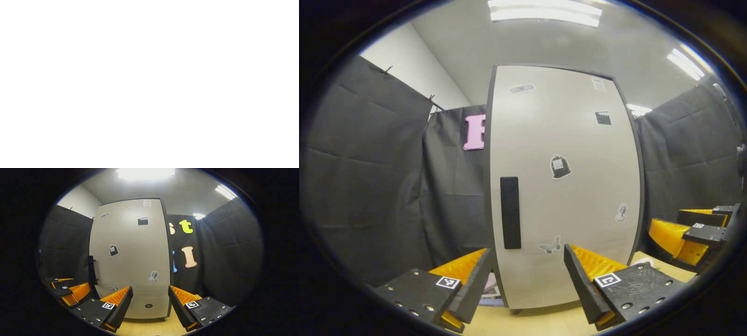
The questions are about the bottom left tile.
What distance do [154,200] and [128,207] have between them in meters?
0.146

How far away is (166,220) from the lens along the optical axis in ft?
0.964

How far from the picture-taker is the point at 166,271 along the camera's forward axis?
28.5 centimetres

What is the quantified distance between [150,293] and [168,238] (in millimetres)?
272

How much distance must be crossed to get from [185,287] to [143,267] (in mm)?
851

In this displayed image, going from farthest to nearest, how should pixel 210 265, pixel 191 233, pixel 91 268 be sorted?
pixel 191 233
pixel 210 265
pixel 91 268

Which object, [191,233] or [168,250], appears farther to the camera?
[191,233]

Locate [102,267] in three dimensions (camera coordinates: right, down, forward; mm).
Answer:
(-214, 73, 286)

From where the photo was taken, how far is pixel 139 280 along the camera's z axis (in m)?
0.285

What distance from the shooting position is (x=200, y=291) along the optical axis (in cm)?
68.0

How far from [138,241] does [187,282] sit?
0.892 meters

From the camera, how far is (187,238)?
96.0 centimetres

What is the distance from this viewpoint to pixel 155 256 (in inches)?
11.36

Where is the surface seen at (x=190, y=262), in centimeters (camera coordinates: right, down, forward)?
(51.5, 13.1, 85.3)

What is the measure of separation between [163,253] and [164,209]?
0.799 feet

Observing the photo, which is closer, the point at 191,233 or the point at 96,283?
the point at 96,283

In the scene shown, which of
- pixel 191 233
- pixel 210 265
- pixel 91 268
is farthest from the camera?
pixel 191 233

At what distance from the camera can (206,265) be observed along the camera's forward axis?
2.234ft

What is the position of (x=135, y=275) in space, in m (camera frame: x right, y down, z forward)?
(-0.058, 0.100, 0.286)

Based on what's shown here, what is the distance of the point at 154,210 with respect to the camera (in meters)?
0.299

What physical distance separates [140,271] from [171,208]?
1.461 meters

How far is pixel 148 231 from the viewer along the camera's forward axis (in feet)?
0.965
